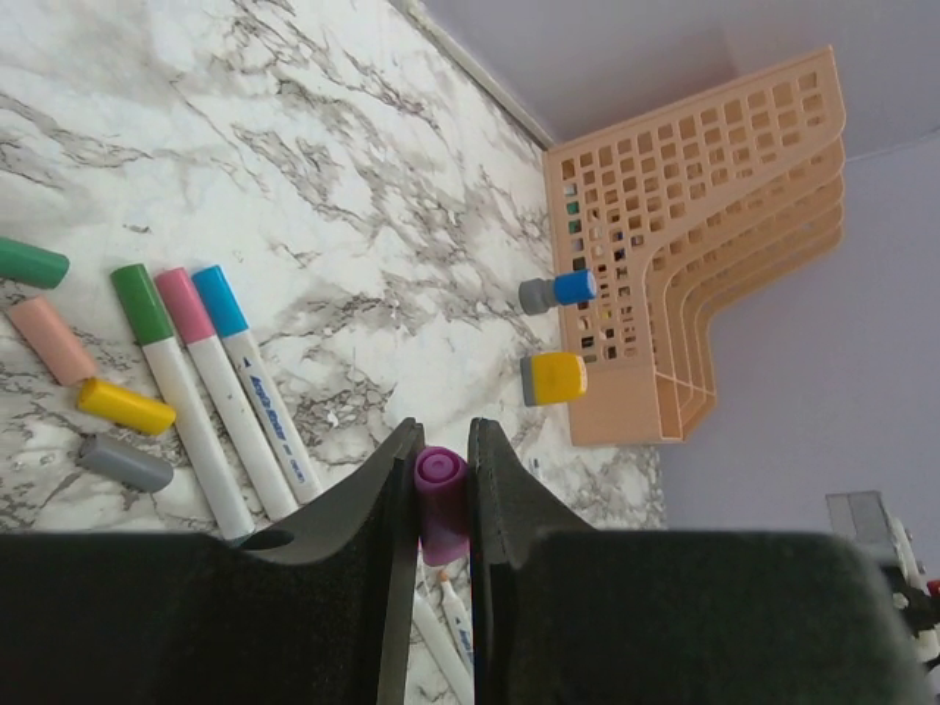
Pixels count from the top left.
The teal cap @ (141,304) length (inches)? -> 1.2
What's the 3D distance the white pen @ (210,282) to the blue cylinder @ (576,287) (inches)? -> 12.7
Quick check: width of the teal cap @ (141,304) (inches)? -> 0.5
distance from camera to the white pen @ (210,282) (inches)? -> 9.6
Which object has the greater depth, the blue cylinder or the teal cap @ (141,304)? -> blue cylinder
